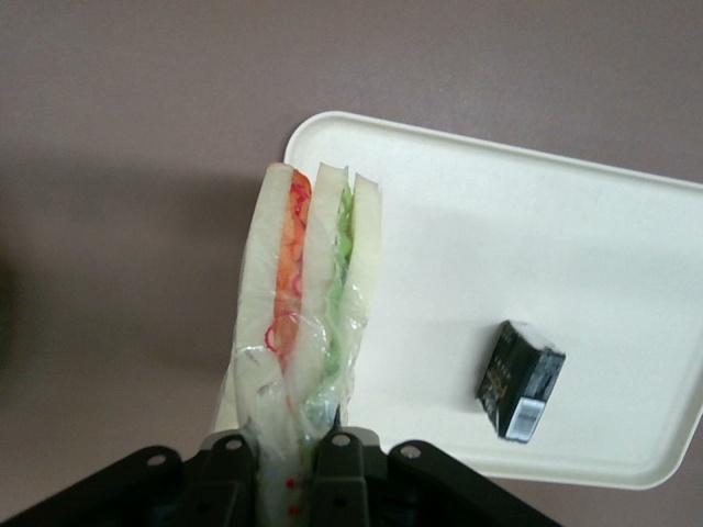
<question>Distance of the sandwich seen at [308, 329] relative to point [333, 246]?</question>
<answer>3.4 cm</answer>
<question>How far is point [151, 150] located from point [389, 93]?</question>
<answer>17.0 cm</answer>
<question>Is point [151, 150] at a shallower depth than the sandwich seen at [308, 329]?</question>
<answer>nope</answer>
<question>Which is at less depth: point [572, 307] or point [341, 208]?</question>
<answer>point [341, 208]</answer>
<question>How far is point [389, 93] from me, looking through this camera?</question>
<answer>29.5 cm</answer>
